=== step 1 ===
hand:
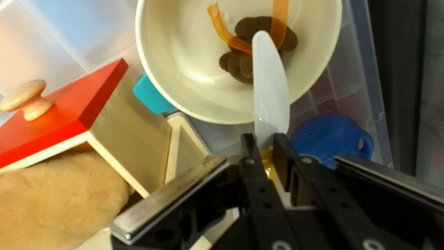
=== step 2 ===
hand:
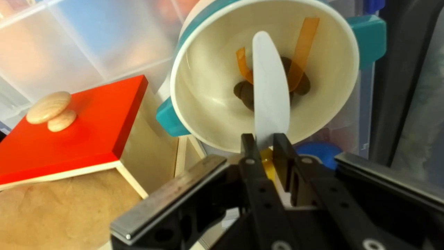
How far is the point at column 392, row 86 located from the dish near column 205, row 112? 0.239 metres
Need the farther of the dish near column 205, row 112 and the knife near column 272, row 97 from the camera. the dish
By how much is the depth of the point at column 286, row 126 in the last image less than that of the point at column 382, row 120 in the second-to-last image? 0.115 metres
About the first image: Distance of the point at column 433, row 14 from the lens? 0.249 metres
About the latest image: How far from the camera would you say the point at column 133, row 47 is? 0.211 metres
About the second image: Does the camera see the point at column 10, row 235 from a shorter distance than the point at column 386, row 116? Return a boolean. true
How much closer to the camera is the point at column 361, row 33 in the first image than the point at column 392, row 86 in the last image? 0.082 metres
